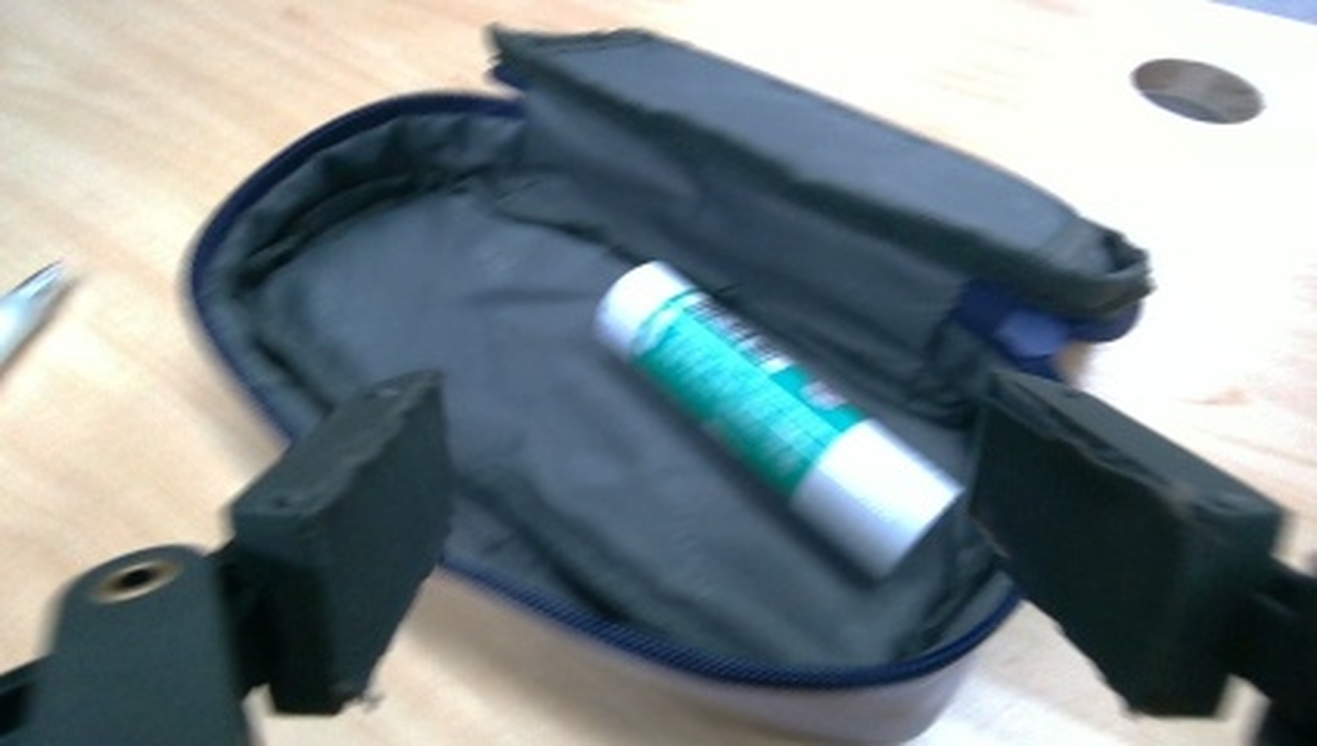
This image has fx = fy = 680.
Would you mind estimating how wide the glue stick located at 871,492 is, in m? about 0.026 m
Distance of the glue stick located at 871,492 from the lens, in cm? about 14.6 cm
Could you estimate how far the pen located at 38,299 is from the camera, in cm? about 21.3 cm
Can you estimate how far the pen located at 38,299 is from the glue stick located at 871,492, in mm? about 257 mm
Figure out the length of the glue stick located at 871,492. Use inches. about 3.8 in
